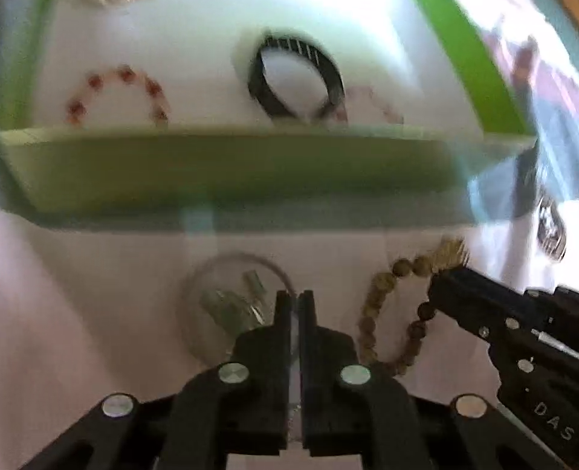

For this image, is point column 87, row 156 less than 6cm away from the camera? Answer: No
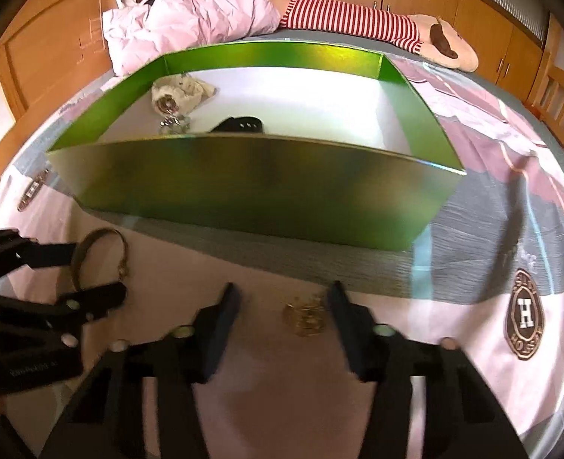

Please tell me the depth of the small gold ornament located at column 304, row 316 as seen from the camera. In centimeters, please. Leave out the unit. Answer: 11.4
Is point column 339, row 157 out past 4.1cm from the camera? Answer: Yes
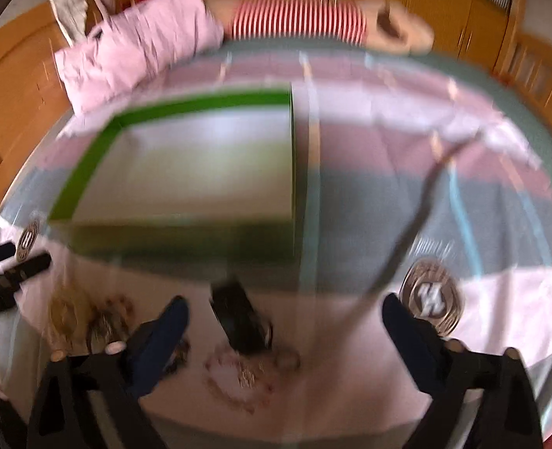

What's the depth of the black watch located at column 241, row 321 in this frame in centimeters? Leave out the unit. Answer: 14.7
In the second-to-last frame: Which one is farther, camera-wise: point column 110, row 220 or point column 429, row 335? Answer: point column 110, row 220
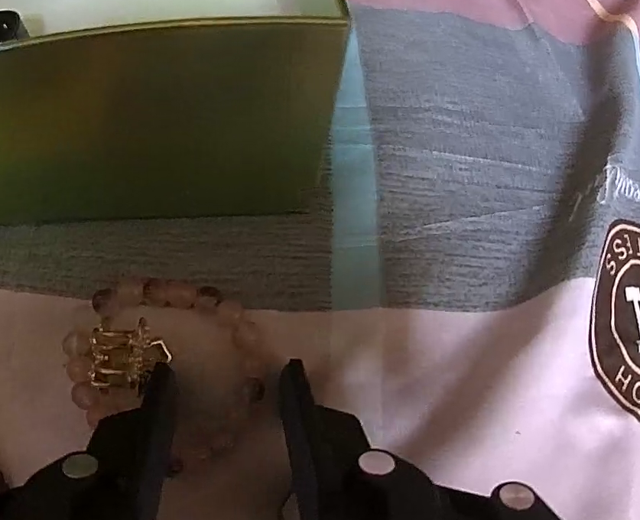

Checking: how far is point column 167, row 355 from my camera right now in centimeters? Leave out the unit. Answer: 12.3
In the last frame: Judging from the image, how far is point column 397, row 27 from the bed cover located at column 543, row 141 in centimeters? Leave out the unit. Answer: 8.5
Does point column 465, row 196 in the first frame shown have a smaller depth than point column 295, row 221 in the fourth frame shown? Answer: No
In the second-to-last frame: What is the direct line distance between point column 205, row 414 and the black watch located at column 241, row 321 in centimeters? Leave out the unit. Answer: 10.3
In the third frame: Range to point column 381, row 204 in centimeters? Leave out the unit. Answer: 25.3
